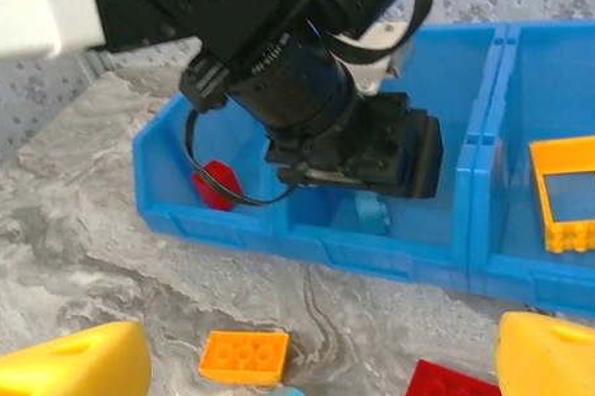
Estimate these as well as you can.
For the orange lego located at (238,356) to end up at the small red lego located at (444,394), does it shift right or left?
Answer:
right
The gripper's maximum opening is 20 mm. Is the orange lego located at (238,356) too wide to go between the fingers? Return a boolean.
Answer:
True
